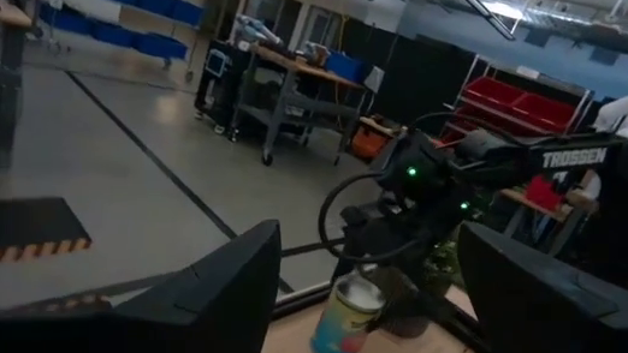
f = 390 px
[request] what is distance of point (159,65) to the camera
[A] 16.26 m
[B] 6.11 m
[C] 3.74 m
[D] 9.96 m
[reply] [B]
[request] delta depth point (31,119) vs point (173,241)?
[A] 1.43 m
[B] 0.82 m
[reply] [B]
[request] Depth reading at point (63,271)?
[A] 2.62 m
[B] 1.76 m
[reply] [B]
[request] Length of the straight line joining point (63,271) and point (439,23)?
[A] 7.91 m
[B] 5.05 m
[reply] [B]
[request] What's the distance to point (439,23) from the camera position?
[A] 11.19 m
[B] 5.15 m
[C] 2.37 m
[reply] [B]
[request] How far do you reckon point (31,119) is from point (224,132)?
[A] 1.67 m
[B] 1.11 m
[reply] [A]
[request] What's the distance from my viewpoint to point (226,45)?
[A] 4.12 m
[B] 11.55 m
[C] 2.46 m
[D] 6.90 m
[reply] [A]
